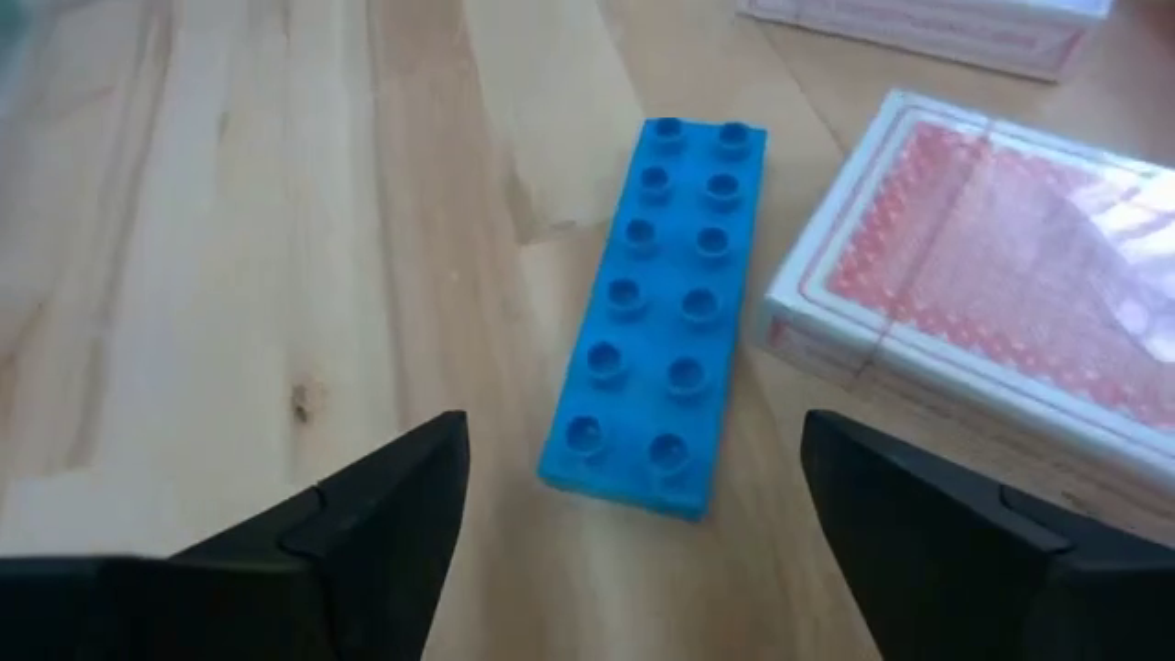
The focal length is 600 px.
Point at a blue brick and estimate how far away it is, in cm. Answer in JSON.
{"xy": [630, 452], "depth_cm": 11.2}
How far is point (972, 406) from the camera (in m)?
0.106
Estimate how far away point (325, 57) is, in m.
0.204
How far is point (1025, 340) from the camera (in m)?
0.104
